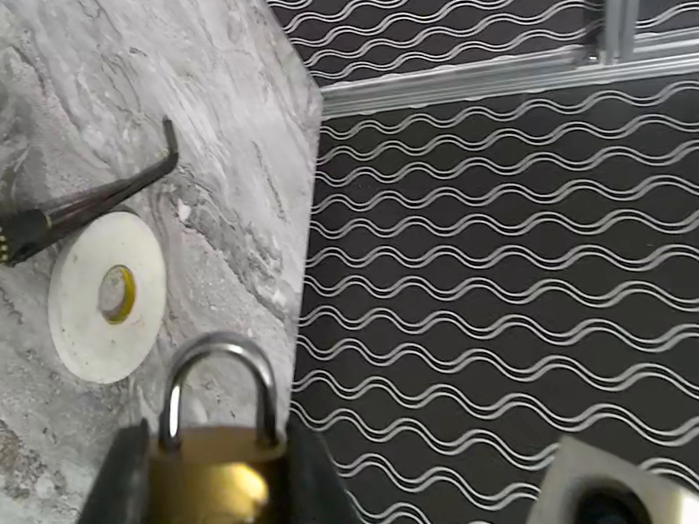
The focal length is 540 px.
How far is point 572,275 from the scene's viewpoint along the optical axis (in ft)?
2.335

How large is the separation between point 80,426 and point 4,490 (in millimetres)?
64

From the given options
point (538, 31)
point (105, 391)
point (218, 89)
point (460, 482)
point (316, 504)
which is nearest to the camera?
point (316, 504)

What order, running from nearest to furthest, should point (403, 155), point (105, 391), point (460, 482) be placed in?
1. point (105, 391)
2. point (460, 482)
3. point (403, 155)

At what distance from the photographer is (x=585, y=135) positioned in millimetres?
762

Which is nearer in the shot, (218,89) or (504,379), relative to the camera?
(218,89)

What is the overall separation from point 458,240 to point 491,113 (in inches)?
7.43

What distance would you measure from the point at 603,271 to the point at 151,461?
69.3 cm

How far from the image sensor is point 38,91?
32.2cm

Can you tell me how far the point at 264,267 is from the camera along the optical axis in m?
0.656

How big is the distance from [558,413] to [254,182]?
0.397 metres

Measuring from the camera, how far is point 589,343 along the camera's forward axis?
68.5 cm

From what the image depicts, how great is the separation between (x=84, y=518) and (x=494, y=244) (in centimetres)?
71.9

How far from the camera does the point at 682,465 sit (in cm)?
62.4

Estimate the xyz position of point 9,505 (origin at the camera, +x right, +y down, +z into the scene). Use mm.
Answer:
(-210, 141, 326)

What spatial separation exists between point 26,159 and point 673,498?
343 mm

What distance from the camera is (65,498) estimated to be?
0.370 metres

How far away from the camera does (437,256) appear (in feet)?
2.543

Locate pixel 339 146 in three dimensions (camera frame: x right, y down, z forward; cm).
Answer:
(-2.0, -18.1, 88.6)

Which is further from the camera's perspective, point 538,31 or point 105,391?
point 538,31

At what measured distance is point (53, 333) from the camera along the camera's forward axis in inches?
13.68

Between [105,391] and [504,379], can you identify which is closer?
[105,391]

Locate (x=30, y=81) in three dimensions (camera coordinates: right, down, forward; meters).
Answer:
(-0.215, -0.112, 0.314)
